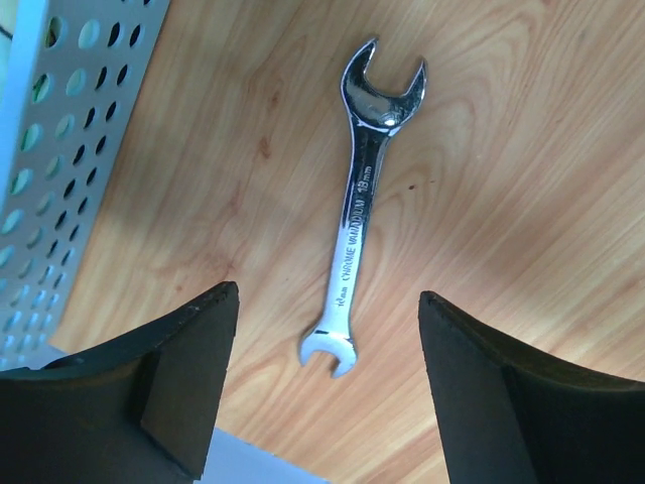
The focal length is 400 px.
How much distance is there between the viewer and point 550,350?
216 mm

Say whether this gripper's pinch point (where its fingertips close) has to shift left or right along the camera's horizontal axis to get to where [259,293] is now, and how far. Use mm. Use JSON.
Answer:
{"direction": "left", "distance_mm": 37}

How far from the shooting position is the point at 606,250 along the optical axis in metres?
0.189

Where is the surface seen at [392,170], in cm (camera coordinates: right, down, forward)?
(2.9, -3.4, 18.0)

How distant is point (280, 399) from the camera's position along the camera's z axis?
246mm

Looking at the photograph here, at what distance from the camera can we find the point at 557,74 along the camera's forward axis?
0.158 meters

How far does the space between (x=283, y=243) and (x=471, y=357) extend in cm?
12.4

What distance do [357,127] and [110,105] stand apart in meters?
0.097

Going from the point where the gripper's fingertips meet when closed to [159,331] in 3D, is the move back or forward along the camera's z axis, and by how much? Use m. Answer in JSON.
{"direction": "back", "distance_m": 0.053}

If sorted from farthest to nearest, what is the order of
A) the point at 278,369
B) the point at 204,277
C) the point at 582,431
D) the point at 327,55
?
the point at 278,369 → the point at 204,277 → the point at 327,55 → the point at 582,431

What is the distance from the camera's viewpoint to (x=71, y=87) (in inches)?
4.46

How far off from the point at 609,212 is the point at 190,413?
0.633 feet

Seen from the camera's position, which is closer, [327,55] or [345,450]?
[327,55]

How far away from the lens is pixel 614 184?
17.5 centimetres

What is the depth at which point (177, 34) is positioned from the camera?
0.160 meters

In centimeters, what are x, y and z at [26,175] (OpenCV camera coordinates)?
(-8.9, -2.1, 11.5)

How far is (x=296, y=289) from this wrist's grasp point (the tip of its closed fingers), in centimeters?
6.3

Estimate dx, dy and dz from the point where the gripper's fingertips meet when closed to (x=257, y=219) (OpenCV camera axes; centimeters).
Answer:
(-3.4, -3.1, 4.5)

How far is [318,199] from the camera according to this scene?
18.8 centimetres

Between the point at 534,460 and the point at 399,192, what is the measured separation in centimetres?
13.3

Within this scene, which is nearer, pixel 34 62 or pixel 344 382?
pixel 34 62

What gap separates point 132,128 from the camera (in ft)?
0.585

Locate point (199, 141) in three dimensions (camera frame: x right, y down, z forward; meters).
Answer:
(-0.059, -0.047, 0.179)

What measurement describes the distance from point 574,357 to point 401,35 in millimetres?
191

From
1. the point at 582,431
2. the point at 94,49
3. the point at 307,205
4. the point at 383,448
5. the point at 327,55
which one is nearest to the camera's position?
the point at 582,431

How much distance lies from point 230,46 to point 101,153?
6.9 centimetres

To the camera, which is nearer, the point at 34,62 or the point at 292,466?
the point at 34,62
